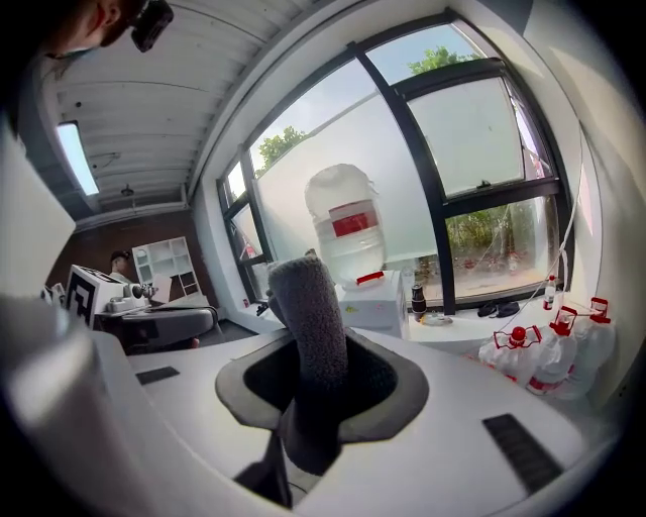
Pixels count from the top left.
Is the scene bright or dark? Bright, with daylight.
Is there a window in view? Yes, a large one.
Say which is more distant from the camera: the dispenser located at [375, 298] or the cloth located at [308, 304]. dispenser
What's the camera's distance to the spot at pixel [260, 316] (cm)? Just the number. 177.3
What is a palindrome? It is a word or phrase that reads the same forwards and backwards.
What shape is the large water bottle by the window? It is roughly cylindrical with a rounded top.
